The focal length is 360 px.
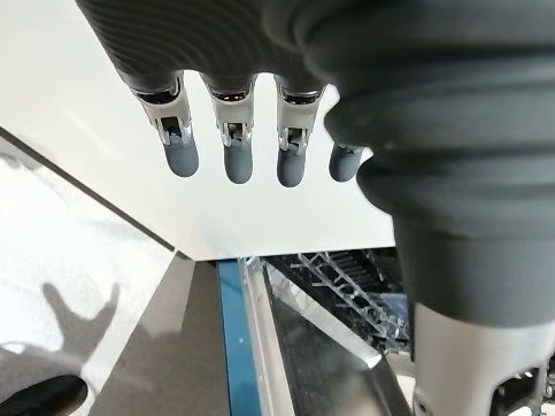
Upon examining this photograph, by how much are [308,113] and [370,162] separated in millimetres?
87

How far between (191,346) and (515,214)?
816 mm

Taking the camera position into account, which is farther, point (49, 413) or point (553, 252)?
point (49, 413)

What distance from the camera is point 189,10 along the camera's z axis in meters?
0.078

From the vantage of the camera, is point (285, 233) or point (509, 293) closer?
point (509, 293)

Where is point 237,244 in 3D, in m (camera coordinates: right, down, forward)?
(-0.069, 0.062, 0.605)

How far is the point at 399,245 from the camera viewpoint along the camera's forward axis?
78mm

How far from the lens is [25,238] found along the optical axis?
60.1 cm

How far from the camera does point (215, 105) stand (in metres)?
0.149

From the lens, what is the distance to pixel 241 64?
9.8 centimetres

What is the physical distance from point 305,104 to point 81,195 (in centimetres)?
66.7

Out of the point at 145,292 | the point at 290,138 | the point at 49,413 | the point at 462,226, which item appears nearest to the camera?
the point at 462,226

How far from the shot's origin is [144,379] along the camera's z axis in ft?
2.228

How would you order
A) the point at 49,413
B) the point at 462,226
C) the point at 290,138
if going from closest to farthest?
the point at 462,226
the point at 290,138
the point at 49,413

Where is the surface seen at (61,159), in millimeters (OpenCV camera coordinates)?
(-343, -76, 572)

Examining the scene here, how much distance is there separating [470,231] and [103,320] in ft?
2.382

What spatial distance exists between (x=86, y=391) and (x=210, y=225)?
0.373 meters

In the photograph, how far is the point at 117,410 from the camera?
62.8cm

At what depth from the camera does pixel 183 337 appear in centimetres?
76.6

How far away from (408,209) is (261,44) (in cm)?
5.2

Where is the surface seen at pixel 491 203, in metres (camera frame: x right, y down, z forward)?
(0.033, 0.000, 0.059)

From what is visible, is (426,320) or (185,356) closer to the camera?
(426,320)

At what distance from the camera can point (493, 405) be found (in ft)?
0.394
